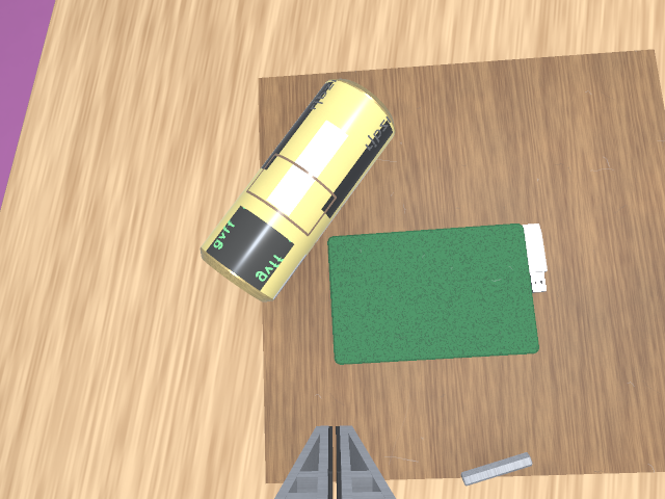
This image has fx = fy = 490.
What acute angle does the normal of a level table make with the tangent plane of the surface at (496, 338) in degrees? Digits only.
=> 90
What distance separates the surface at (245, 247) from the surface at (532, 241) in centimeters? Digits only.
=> 17.3
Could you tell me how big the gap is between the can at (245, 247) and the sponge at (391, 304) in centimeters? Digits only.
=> 0.6
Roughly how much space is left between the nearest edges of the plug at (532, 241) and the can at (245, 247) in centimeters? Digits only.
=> 9.6
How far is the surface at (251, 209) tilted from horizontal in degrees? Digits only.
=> 19
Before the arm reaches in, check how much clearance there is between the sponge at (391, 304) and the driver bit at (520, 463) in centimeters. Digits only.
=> 5.7
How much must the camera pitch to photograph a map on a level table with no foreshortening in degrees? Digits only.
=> 10
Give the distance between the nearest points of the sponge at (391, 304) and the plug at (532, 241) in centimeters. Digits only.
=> 0.5
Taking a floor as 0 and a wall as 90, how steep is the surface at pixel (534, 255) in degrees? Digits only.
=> 0
